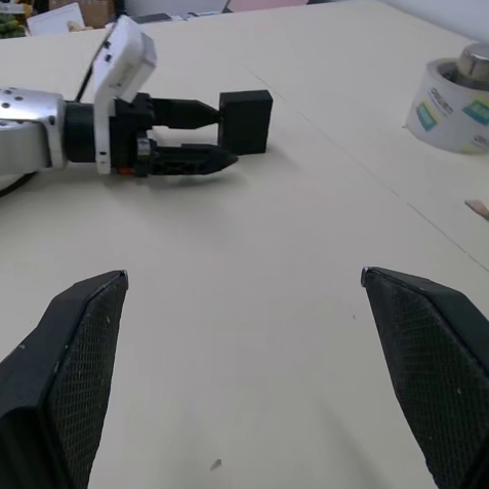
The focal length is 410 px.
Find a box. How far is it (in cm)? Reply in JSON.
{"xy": [246, 120], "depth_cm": 35.7}
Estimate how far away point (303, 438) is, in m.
0.20
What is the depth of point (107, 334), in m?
0.09
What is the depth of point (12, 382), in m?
0.06
